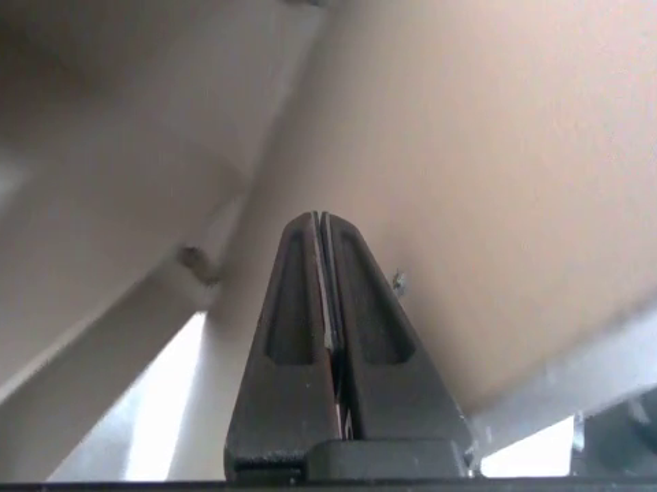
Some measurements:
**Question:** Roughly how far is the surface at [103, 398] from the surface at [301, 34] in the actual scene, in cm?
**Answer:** Close to 49.1cm.

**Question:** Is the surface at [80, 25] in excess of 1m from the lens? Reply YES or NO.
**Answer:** NO

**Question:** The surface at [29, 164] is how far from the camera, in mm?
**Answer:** I'd say 398mm.

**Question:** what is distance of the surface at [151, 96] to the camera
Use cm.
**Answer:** Somewhere near 49.2cm.

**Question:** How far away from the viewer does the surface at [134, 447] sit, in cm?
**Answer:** Depth: 63.8cm.

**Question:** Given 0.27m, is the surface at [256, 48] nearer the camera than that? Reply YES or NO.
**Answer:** NO

